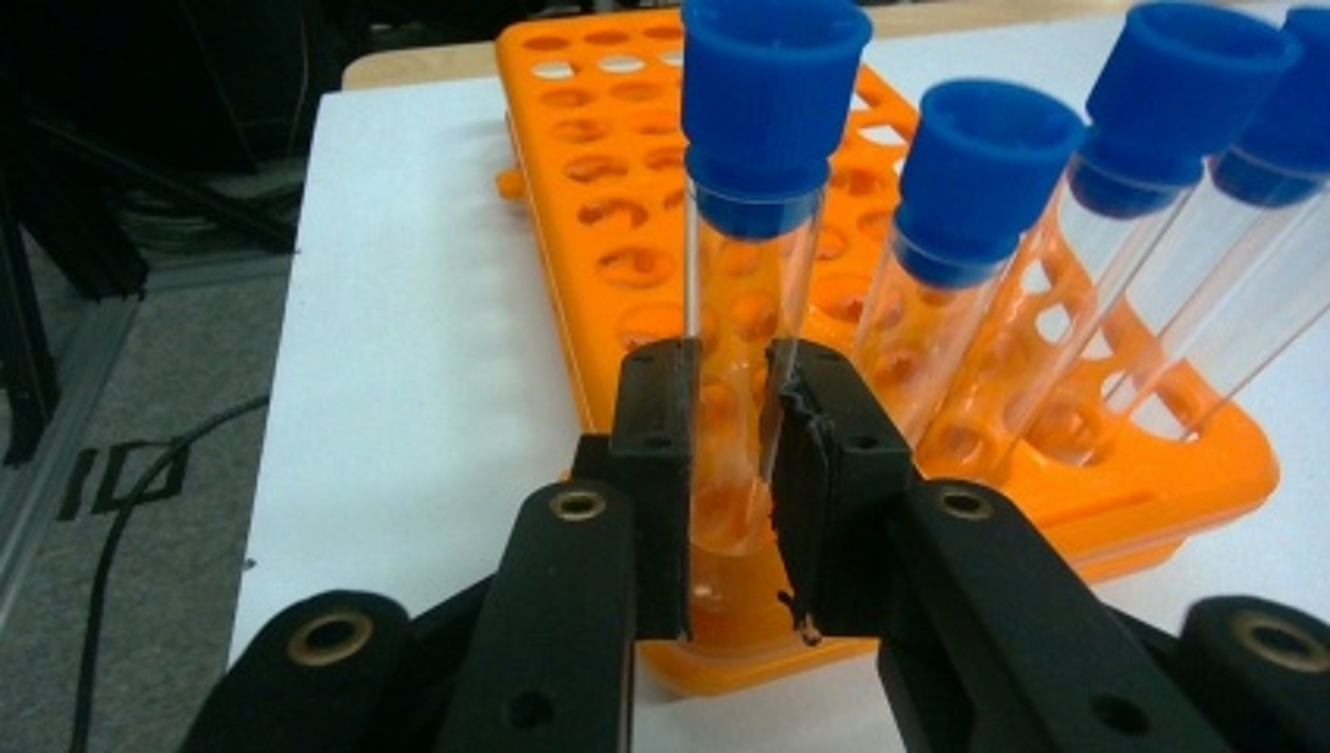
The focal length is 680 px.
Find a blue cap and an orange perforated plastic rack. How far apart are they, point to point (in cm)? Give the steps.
Blue cap: at (773, 51), depth ≈ 5.3 cm
Orange perforated plastic rack: at (588, 70), depth ≈ 23.5 cm
Offset in the image plane ≈ 8.8 cm
Depth offset = 23.5 - 5.3 = 18.2 cm
Distance = √(offset in the image plane² + depth offset²) = √(8.8² + 18.2²) = 20.2 cm
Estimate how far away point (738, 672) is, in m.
0.108
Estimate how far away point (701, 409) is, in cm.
8.1
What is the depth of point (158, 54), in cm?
104.3
